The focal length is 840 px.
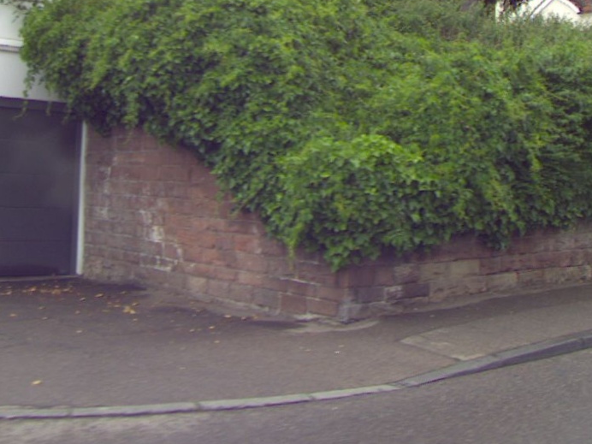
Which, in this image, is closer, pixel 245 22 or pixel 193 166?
pixel 245 22

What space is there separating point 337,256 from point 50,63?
186 inches

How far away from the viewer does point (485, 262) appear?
8.89 meters

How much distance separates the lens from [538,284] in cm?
908

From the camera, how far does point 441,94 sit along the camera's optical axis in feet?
26.7

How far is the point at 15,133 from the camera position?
36.9 ft

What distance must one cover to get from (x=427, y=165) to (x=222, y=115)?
204 cm

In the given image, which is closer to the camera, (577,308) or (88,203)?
(577,308)

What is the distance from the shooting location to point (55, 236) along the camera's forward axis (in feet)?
38.4

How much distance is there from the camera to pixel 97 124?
11.1 meters

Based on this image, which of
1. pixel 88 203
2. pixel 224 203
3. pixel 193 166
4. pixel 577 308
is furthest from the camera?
pixel 88 203

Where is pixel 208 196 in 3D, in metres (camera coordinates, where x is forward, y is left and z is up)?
(9.12, 0.96, 0.27)

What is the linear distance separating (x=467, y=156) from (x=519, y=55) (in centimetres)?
152

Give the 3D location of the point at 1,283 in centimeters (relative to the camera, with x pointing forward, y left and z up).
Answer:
(1028, 369, -75)

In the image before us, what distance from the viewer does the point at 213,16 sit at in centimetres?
867

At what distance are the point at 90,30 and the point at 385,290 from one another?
14.4 ft

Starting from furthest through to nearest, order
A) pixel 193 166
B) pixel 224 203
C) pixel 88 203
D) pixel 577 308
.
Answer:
pixel 88 203, pixel 193 166, pixel 224 203, pixel 577 308

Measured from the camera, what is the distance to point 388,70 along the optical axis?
9.03 meters

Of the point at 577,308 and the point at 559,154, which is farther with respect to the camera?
the point at 559,154

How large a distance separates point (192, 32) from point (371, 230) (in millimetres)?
2808

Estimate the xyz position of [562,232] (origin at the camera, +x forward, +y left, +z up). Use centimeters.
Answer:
(968, -287, -8)

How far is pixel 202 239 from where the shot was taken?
9296 mm

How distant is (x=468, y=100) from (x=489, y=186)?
2.71 feet
